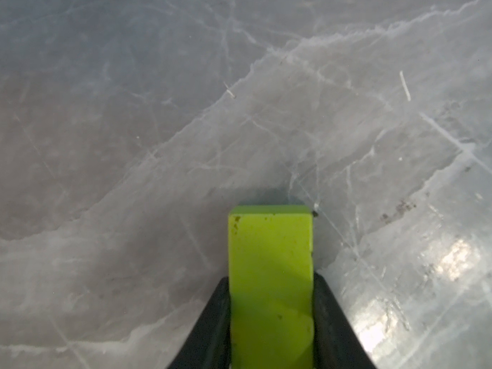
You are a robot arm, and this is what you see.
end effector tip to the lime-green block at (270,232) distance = 2.7 cm
